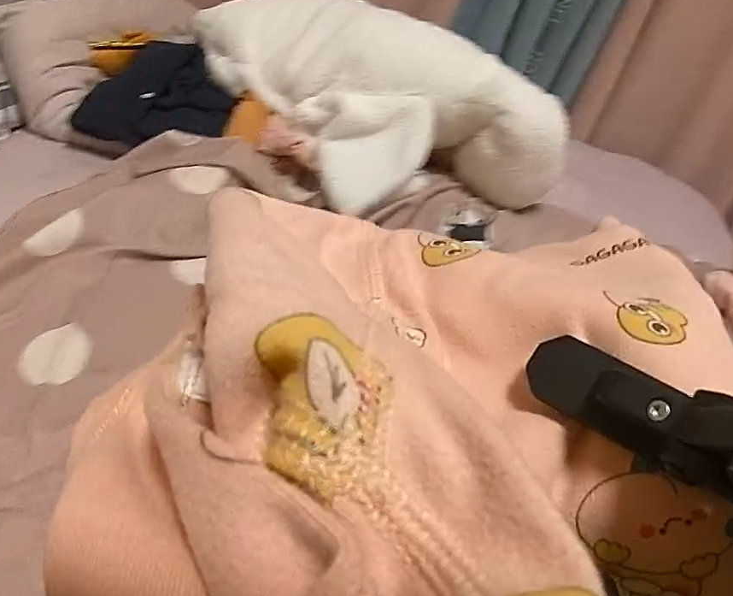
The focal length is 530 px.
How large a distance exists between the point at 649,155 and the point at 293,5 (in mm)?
1084

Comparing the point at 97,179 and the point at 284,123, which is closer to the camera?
the point at 97,179

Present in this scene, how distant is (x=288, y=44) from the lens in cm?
67.3

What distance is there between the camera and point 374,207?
0.643m

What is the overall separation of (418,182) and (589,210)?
1.194ft

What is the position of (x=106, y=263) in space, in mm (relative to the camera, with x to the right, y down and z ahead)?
(-263, -45, 482)

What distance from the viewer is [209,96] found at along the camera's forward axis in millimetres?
692

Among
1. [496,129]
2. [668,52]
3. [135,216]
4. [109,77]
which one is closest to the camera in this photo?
[135,216]

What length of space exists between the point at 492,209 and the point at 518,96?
0.161 metres

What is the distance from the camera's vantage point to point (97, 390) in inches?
14.14

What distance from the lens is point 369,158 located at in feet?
2.079

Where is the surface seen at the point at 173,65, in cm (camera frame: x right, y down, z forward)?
(-28.9, -33.9, 66.8)

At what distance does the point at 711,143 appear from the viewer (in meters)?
1.248

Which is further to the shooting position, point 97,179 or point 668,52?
point 668,52

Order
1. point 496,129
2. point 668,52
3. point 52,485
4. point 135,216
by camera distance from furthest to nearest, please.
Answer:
point 668,52 → point 496,129 → point 135,216 → point 52,485

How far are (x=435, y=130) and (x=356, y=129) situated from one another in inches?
4.05

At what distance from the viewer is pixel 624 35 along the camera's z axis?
114.5 centimetres

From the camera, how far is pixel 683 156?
4.225 ft

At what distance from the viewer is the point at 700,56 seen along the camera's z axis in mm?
1129

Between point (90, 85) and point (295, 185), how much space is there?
1.429ft

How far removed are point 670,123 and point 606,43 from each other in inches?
11.88

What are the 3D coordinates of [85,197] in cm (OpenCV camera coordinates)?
(-31.1, -12.0, 51.1)

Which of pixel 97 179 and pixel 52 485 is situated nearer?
pixel 52 485
